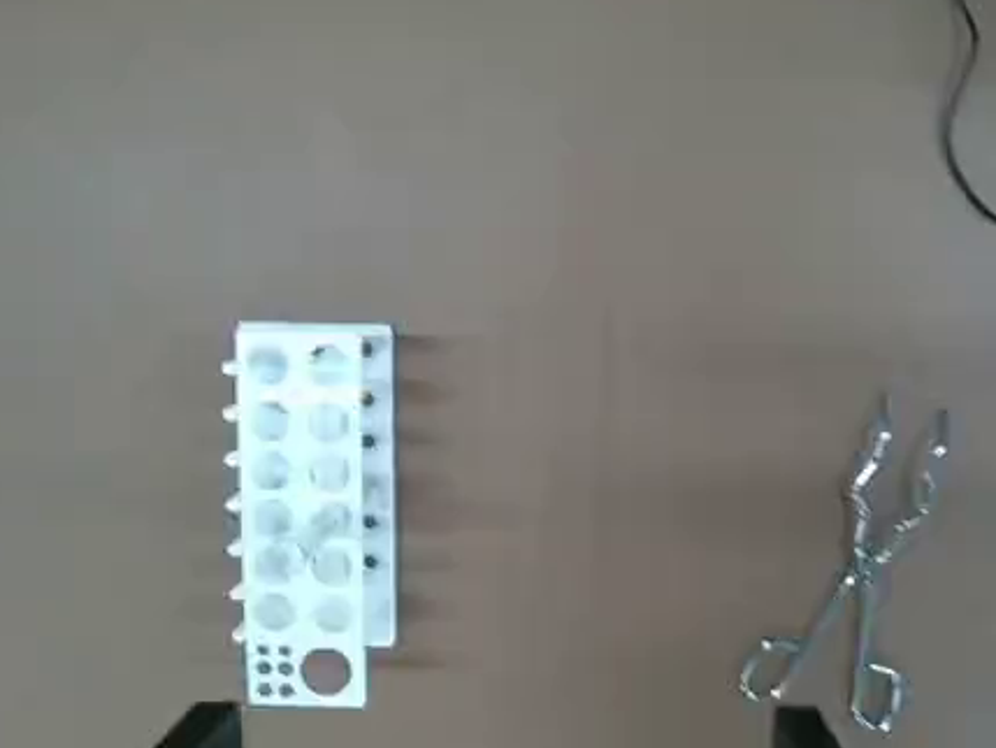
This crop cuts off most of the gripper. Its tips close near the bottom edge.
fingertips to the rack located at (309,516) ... 386 mm
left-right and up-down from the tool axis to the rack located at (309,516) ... left by 142 mm, then down by 47 mm
